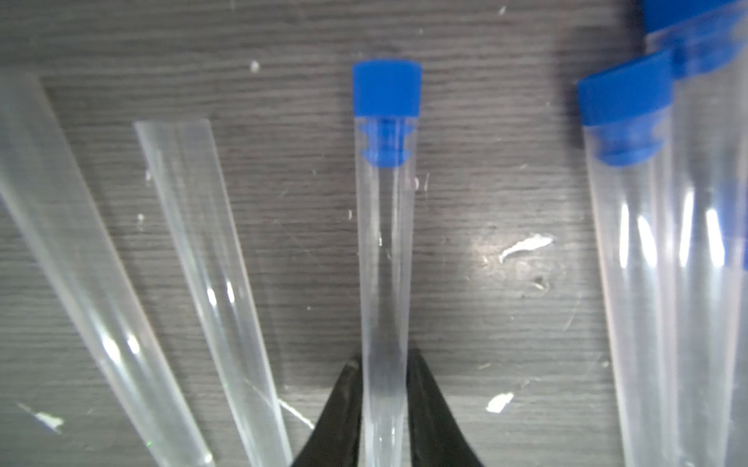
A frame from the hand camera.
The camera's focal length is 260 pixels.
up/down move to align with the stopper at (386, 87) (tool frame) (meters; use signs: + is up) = 0.088
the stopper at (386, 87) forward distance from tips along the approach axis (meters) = 0.006
